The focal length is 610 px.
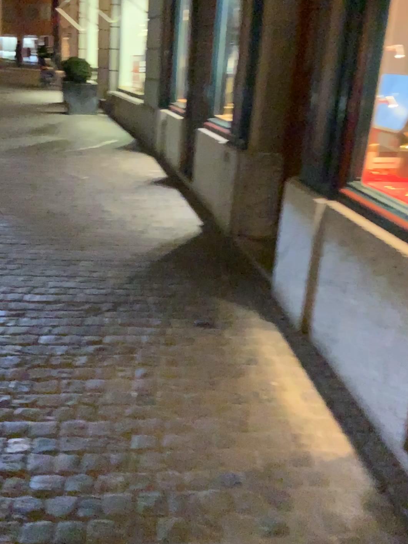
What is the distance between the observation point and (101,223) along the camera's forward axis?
4.88m

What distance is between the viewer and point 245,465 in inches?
85.5

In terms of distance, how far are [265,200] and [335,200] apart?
1629 mm

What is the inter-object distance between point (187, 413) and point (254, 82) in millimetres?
2893

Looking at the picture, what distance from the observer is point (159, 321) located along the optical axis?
3273 mm

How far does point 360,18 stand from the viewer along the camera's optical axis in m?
2.80

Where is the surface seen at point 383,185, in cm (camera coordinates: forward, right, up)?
(291, 85, 41)

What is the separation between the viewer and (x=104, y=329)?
3.13 meters

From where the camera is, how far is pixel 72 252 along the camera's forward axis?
13.8 feet

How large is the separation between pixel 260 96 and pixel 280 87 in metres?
0.16

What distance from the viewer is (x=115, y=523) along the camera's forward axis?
1861 mm

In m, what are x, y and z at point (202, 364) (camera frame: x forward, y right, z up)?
(2.87, -0.01, -0.43)

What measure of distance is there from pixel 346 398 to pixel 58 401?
1226 millimetres

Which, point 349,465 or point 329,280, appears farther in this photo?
point 329,280

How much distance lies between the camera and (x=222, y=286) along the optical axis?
381cm

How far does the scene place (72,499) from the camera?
76.2 inches

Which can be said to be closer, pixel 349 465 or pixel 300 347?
pixel 349 465

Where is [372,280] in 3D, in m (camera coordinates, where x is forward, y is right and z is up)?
(2.57, 0.70, -0.04)

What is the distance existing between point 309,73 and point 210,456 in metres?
3.08

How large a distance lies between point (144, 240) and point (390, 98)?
2.22 m
